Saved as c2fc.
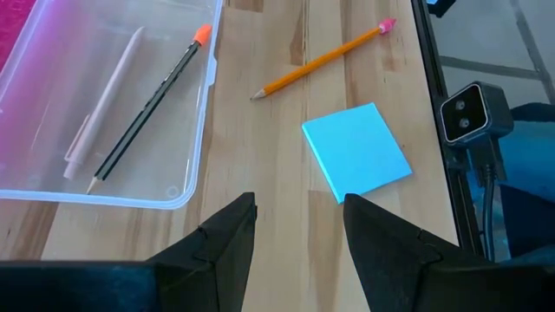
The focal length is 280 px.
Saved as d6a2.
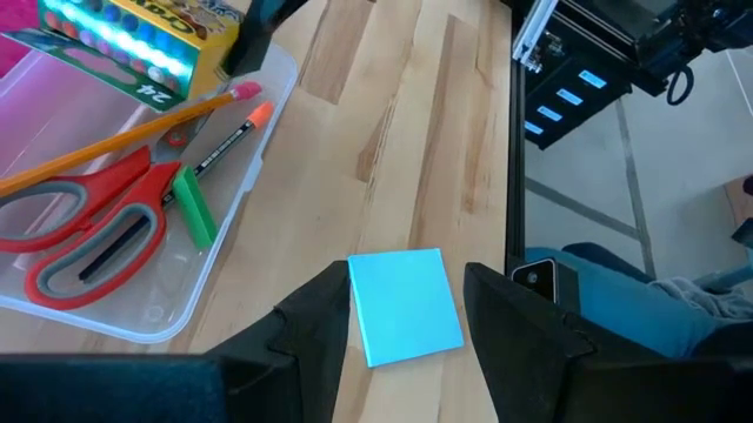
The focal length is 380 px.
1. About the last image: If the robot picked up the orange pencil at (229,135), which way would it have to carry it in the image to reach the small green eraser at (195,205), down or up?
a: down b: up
a
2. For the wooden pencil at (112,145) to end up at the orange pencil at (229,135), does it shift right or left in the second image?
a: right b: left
a
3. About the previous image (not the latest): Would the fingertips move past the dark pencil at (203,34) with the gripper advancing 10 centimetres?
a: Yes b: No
b
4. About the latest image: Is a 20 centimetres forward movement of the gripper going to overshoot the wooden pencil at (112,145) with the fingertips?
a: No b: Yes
b
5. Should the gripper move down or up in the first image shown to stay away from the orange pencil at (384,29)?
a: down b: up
a
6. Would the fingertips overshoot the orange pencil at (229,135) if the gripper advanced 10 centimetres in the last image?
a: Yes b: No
b
